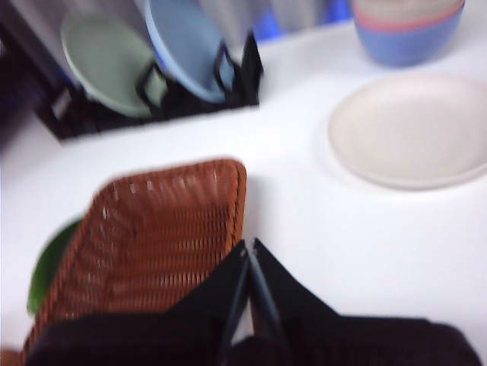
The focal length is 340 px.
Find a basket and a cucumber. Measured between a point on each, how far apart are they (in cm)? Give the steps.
Basket: at (152, 243), depth: about 42.1 cm
Cucumber: at (46, 268), depth: about 37.7 cm
Offset across the image: about 10.4 cm
Depth offset = 42.1 - 37.7 = 4.4 cm
Distance = sqrt(offset across the image^2 + depth offset^2) = sqrt(10.4^2 + 4.4^2) = 11.3 cm
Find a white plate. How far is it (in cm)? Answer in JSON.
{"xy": [411, 130], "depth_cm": 43.6}
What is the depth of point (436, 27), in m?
0.46
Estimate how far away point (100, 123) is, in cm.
64.7
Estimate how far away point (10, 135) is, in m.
0.78
